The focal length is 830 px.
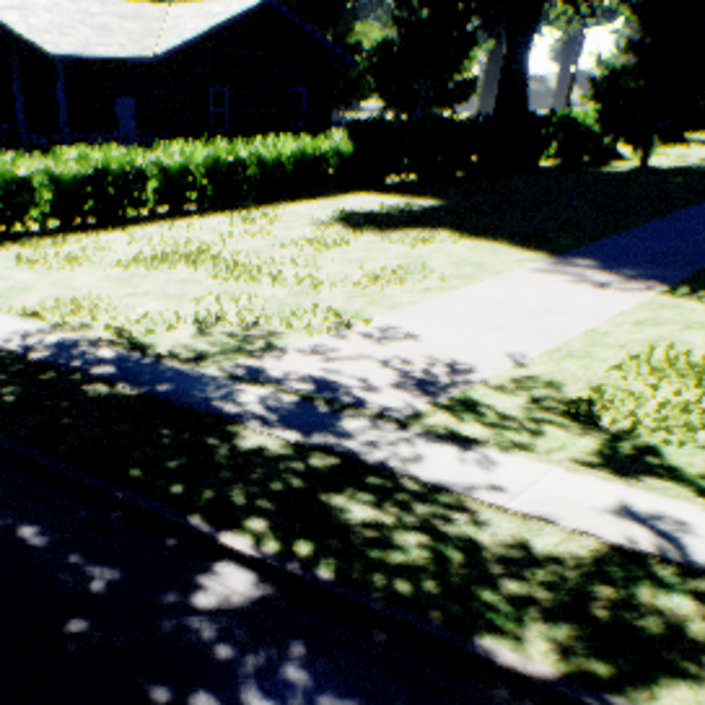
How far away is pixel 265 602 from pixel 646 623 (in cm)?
269

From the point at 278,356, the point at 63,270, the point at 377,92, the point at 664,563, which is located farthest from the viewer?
the point at 377,92

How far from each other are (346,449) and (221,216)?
62.2ft

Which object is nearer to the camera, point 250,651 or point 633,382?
point 250,651

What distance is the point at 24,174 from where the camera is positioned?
73.0ft

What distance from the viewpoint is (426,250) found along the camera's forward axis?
2120cm

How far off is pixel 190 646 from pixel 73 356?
7.05m

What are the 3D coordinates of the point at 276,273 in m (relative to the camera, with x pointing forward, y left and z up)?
(18.06, 1.70, 1.55)

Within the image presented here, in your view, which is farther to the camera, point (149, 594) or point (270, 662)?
point (149, 594)

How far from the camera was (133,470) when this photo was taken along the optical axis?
786 cm

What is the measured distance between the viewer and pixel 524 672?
5.17m

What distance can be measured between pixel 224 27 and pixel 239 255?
18.0m

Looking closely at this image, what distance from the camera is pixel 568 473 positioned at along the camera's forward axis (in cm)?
831

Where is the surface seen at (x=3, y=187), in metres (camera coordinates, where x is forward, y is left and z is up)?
(21.82, 9.12, 4.17)

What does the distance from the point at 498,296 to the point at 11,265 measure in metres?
10.4

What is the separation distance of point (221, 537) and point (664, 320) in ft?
34.5

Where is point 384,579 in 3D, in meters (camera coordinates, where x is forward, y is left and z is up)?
(6.17, -0.24, -1.73)

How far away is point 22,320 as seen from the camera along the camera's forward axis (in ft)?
43.8

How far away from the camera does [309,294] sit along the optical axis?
16209 millimetres

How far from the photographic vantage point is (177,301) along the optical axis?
15.3m

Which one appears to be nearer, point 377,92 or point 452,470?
point 452,470

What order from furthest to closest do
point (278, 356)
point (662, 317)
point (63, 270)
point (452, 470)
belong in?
point (63, 270) → point (662, 317) → point (278, 356) → point (452, 470)

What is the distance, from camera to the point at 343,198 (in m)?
31.5
